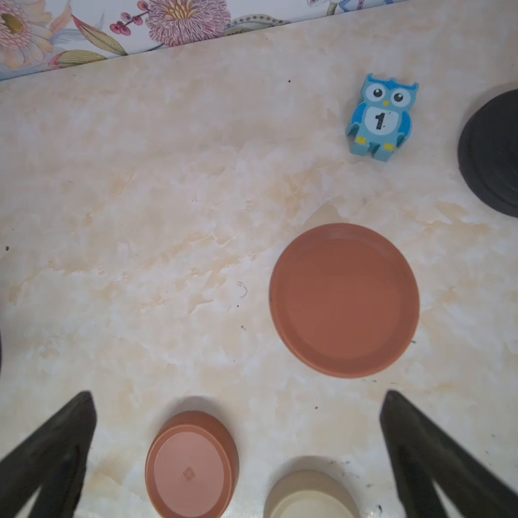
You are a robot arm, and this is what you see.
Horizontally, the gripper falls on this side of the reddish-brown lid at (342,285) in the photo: left
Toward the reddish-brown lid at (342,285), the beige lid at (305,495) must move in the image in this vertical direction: up.
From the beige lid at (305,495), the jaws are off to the left as seen in the photo.
